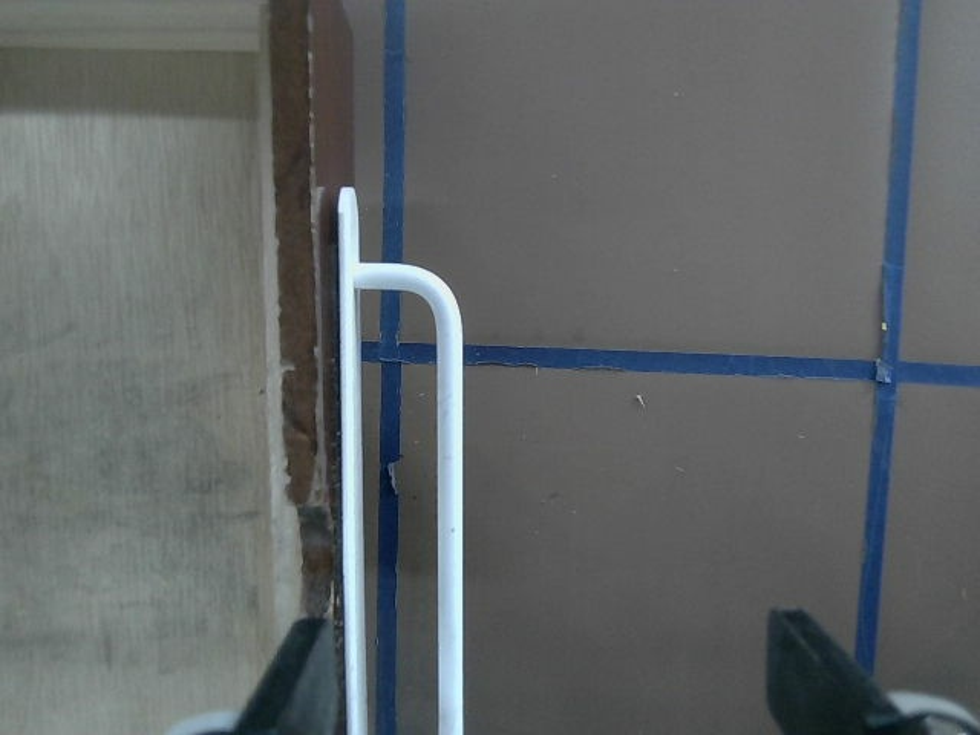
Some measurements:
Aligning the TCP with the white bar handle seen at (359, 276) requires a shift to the left.
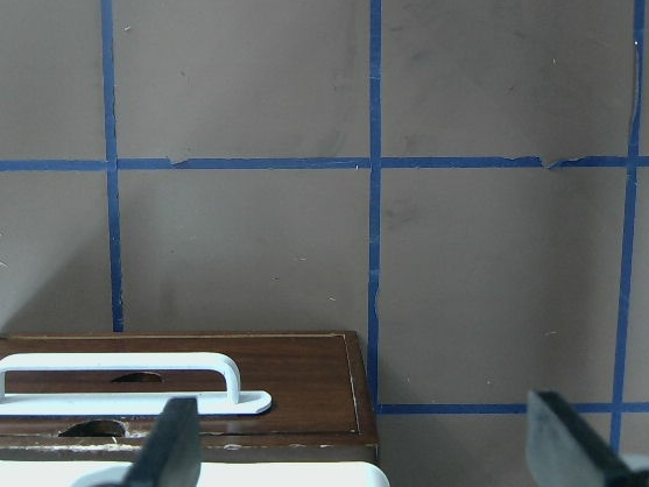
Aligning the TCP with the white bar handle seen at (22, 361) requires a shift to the left.
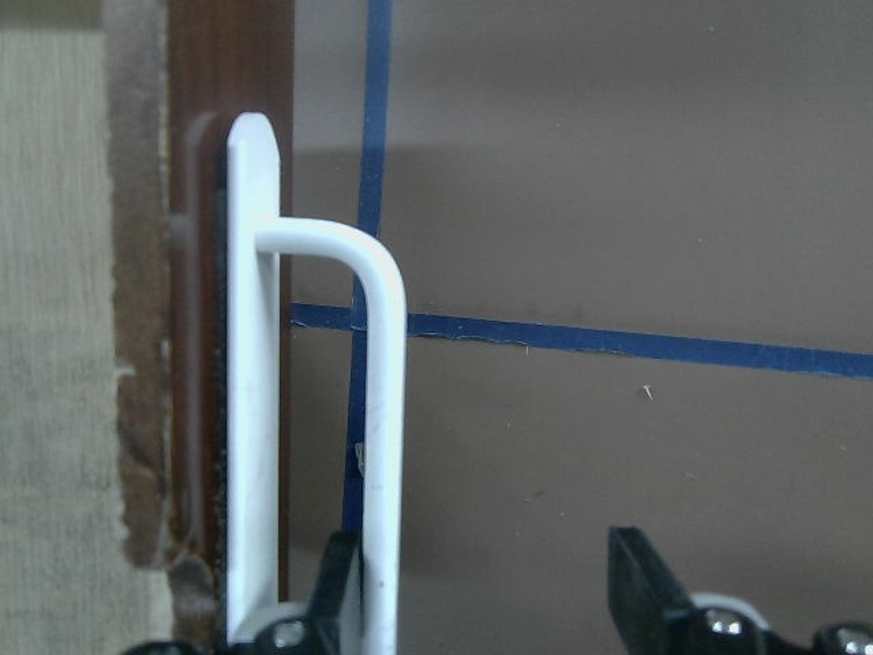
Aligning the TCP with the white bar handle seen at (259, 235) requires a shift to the left.
